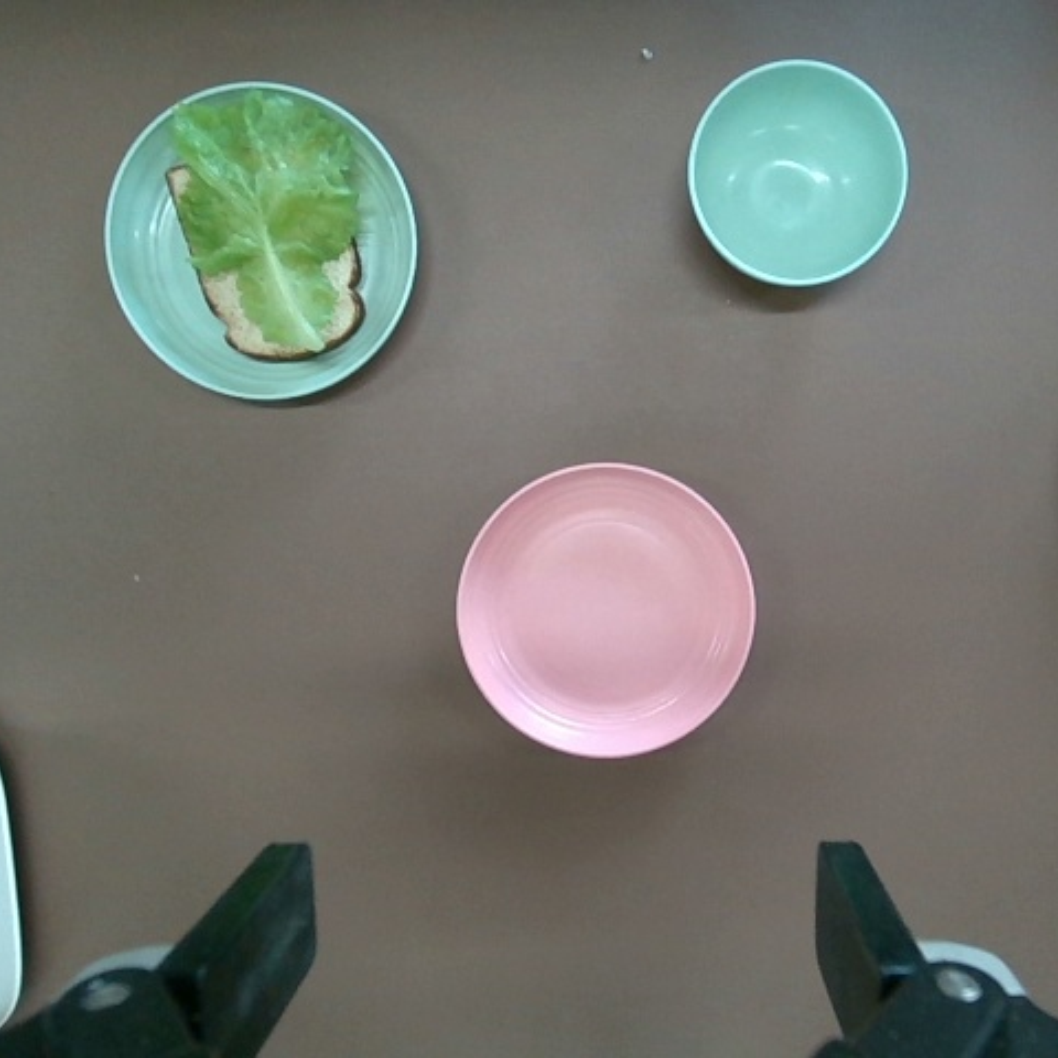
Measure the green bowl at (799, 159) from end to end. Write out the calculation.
Physical size: about 13.6 cm
Opposite edges: (797, 60), (797, 285)
Size in the image = 285 - 60 = 225 px
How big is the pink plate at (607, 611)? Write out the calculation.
Physical size: about 19.6 cm
Opposite edges: (501, 507), (709, 714)
Size in the image = sqrt((709 - 501)^2 + (714 - 507)^2) = 293 px
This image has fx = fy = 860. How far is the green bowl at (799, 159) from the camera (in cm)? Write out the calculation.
Distance = focal length * physical size / size in the image = 860 * 13.6 / 225 = 52.0 cm
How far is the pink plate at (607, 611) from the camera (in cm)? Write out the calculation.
Distance = focal length * physical size / size in the image = 860 * 19.6 / 293 = 57.5 cm
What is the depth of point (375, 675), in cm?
59.5
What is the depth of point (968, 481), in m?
0.587
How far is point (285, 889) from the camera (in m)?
0.137
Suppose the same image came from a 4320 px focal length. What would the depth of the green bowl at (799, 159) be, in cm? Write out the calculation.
Distance = focal length * physical size / size in the image = 4320 * 13.6 / 225 = 261.1 cm
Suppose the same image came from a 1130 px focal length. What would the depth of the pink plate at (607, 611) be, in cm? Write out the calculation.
Distance = focal length * physical size / size in the image = 1130 * 19.6 / 293 = 75.6 cm
